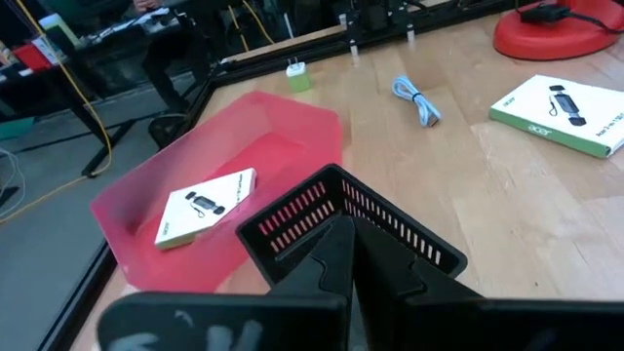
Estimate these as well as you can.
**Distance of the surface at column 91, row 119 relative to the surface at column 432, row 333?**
3232mm

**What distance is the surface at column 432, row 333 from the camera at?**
46mm

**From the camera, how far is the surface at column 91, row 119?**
2614mm

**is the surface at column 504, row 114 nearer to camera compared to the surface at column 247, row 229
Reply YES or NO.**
NO

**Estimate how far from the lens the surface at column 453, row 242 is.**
270mm

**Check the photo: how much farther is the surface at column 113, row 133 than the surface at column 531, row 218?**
2687mm

